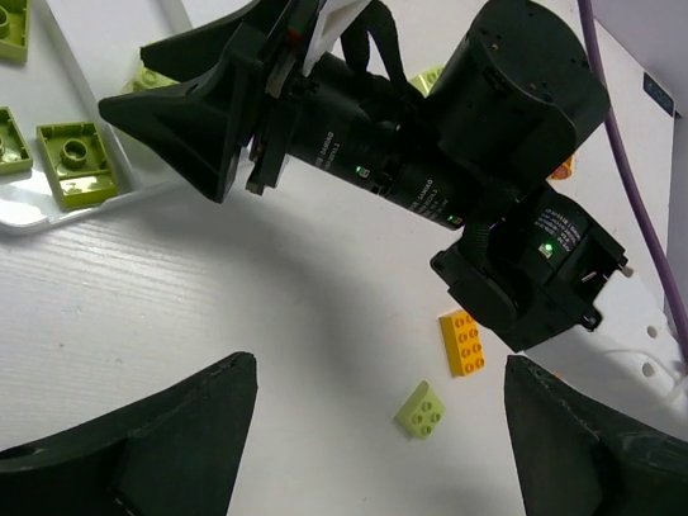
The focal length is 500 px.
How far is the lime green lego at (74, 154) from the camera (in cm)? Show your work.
Physical size: about 5.0 cm
Endpoints: (67, 124), (88, 205)
Apparent size = sqrt((88 - 67)^2 + (205 - 124)^2) = 84 px
Depth = focal length * physical size / apparent size = 500 * 5.0 / 84 = 29.8 cm
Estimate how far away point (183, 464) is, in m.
0.10
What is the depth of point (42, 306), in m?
0.31
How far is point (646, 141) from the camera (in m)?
0.80
